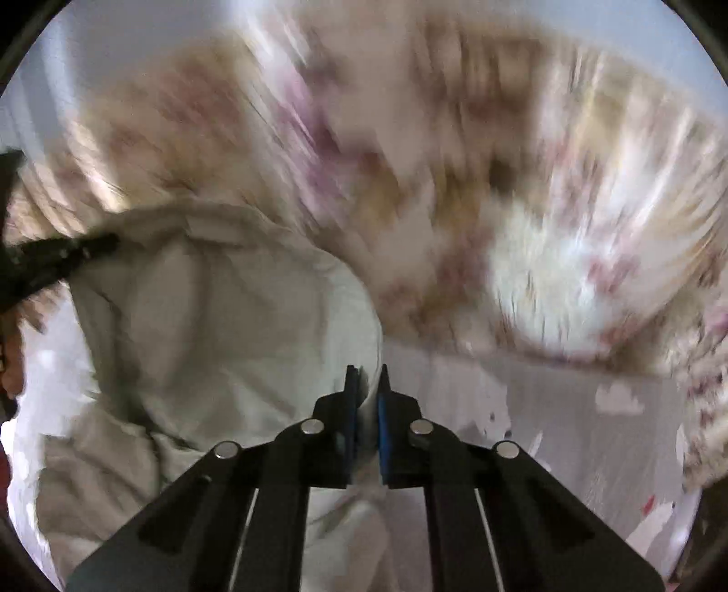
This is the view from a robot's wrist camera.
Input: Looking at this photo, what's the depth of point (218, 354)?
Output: 0.16 metres
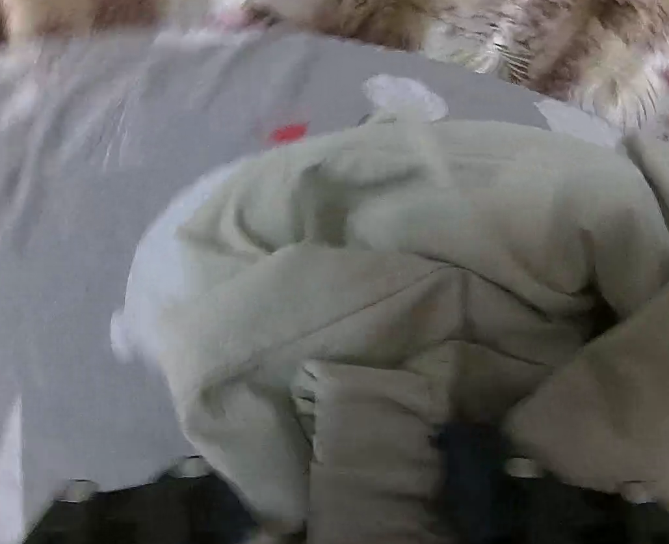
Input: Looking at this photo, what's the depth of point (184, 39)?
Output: 0.24 metres
